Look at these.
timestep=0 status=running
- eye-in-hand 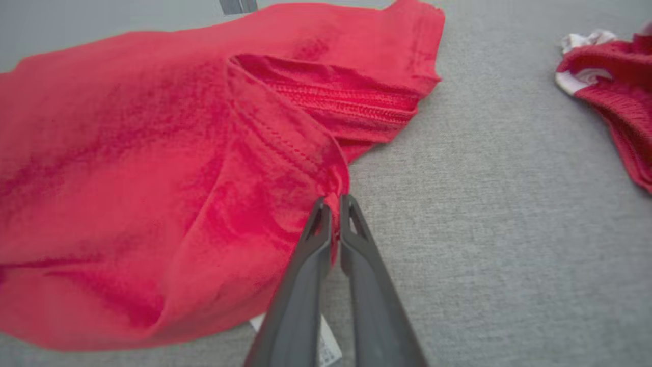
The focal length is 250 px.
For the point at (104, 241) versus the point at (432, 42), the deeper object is the point at (432, 42).
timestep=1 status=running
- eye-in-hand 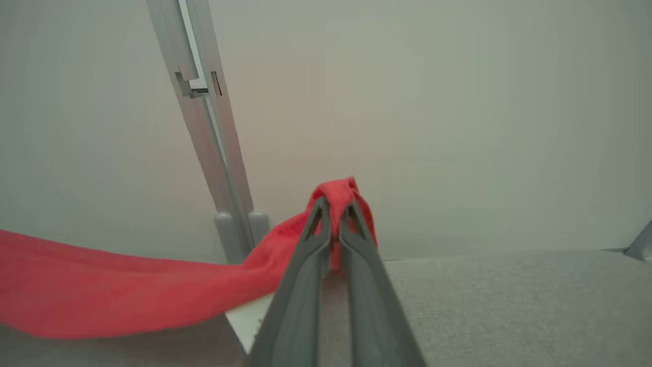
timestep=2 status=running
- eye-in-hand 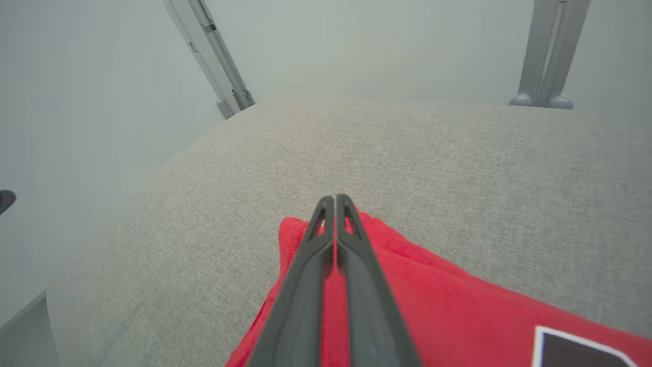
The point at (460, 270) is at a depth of 16 centimeters.
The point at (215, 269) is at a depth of 23 centimeters.
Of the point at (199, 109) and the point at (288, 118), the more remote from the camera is the point at (199, 109).
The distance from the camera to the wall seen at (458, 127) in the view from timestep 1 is 43 centimeters.
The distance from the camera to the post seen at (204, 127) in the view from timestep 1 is 42 centimeters.
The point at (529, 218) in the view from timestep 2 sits 17 centimeters from the camera.
